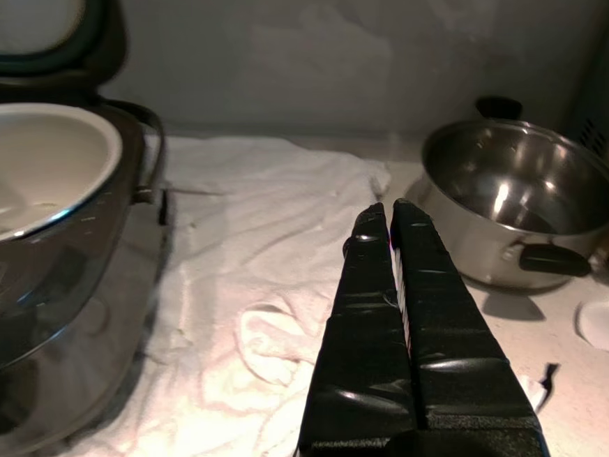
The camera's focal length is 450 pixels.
**Question:** Tell me the distance from the viewpoint to point (x=146, y=354). Measure in cm. A rough figure will do. Digits only.
**Answer:** 46

**Question:** Tell which is farther away: point (x=379, y=117) or point (x=11, y=46).
**Answer:** point (x=379, y=117)

**Question:** Tell me: point (x=577, y=29) or point (x=42, y=278), which is nearer the camera?
**Answer:** point (x=42, y=278)

**Question:** How distant is the white cloth seen at (x=259, y=261) from point (x=379, y=117) in cm? A rough figure will do. Digits only.
**Answer:** 32

**Question:** What is the depth value of the white cloth seen at (x=259, y=261) in cm? A rough figure will do. Digits only.
**Answer:** 55

**Question:** How far away from the viewer does point (x=321, y=195) sit in cm? A rough figure will do. Digits only.
**Answer:** 63

**Question:** What depth would a depth sensor at the camera report for point (x=312, y=69) in cm? A rough figure will do. Digits only.
**Answer:** 67

